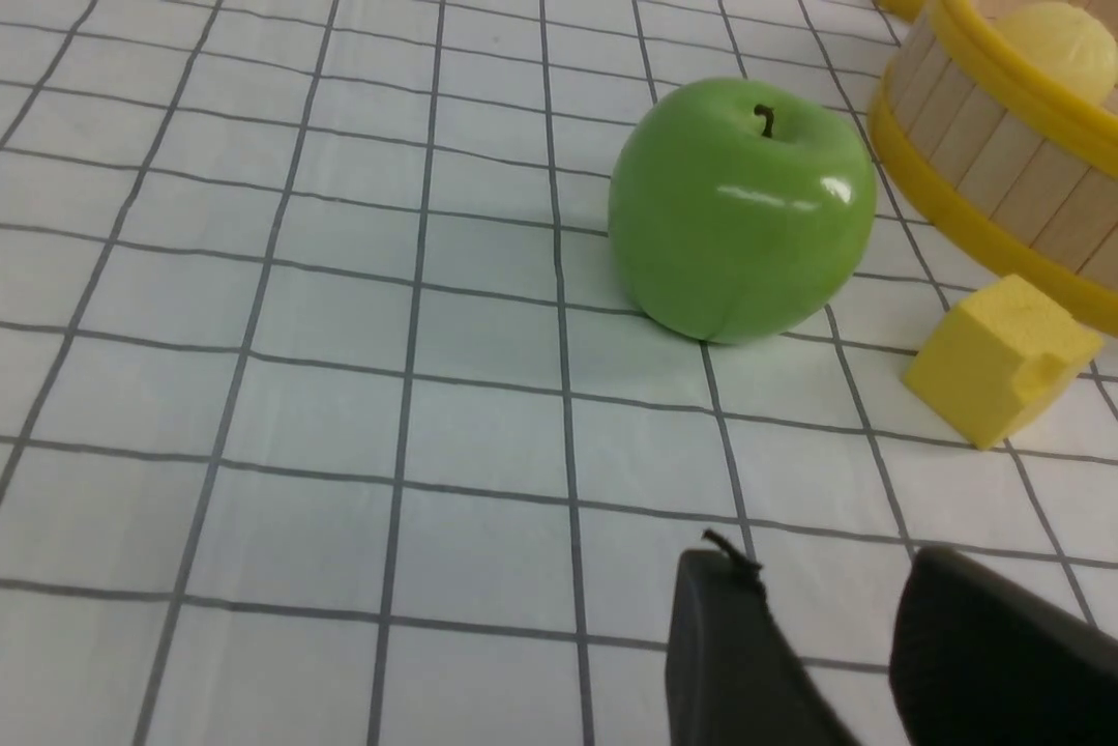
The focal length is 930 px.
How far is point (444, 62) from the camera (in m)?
0.406
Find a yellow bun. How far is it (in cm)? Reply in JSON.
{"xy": [1064, 42], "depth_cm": 37.6}
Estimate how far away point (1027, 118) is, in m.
0.337
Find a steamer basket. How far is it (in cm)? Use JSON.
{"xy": [996, 146], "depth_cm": 35.1}
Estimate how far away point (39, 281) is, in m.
0.280
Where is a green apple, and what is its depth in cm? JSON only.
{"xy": [742, 174], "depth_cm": 26.2}
